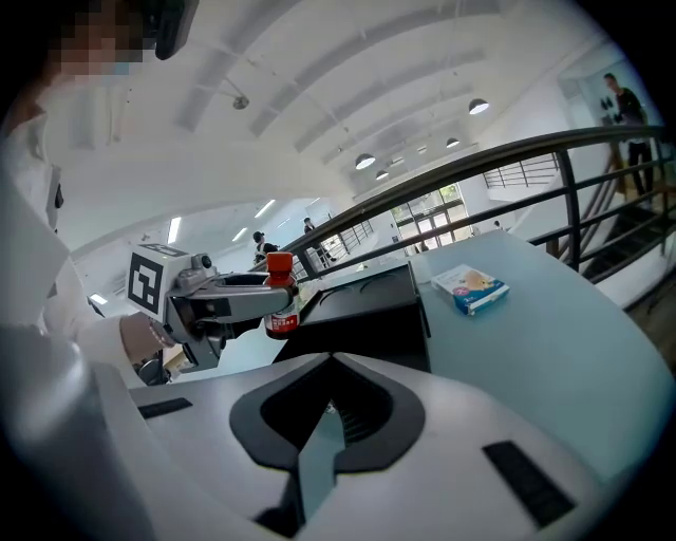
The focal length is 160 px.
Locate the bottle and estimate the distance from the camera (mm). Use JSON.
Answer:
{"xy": [282, 323], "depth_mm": 174}

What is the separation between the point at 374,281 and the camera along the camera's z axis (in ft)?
1.081

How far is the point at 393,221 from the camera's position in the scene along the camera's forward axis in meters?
5.611

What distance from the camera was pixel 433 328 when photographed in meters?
0.227

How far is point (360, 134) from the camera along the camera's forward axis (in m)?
3.673

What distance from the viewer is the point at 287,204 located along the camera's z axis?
15.969ft

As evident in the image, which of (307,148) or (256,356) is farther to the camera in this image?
(307,148)

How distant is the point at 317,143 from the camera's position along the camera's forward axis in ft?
11.657

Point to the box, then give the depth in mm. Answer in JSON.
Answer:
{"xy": [359, 312], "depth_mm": 251}

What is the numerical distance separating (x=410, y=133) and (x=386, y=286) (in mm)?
6155

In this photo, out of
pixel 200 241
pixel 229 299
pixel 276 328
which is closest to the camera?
pixel 229 299

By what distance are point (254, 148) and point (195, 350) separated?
3.848m

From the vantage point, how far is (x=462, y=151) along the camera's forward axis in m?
4.016

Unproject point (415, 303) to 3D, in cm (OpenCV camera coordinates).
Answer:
(11.0, 4.1, 19.9)

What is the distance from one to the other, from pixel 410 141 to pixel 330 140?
2.878 meters

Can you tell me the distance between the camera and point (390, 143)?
4187 mm

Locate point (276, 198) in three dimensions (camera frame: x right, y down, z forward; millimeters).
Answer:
(-1184, -1540, 2971)

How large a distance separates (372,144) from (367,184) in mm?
1768

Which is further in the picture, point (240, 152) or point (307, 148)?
point (307, 148)
